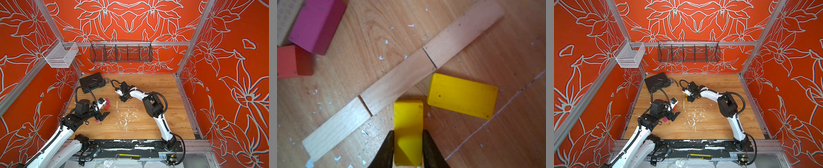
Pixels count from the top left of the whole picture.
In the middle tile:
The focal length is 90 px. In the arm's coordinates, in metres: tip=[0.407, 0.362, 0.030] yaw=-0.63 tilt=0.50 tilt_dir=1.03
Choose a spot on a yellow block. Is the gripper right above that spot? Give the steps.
Yellow block: at (408, 115)
Going straight down, the gripper lands at: (409, 135)
Gap right in the picture ≈ 0.000 m
Gap up in the picture ≈ 0.022 m
Picture right, in the arm's axes = (cos(yaw), sin(yaw)) = (cos(-0.63), sin(-0.63)) = (0.808, -0.589)
Picture up, in the arm's axes = (-sin(yaw), cos(yaw)) = (0.589, 0.808)
Move = gap right × picture right + gap up × picture up = 0.000 × (0.808, -0.589) + 0.022 × (0.589, 0.808) = (0.013, 0.018) m
Target = tip + move = (0.407, 0.362) + (0.013, 0.018) = (0.420, 0.380) m
Length of the move = √(0.013² + 0.018²) = 0.022 m
Lined up (within 0.02 m)? 0.022 ≥ 0.02, so no
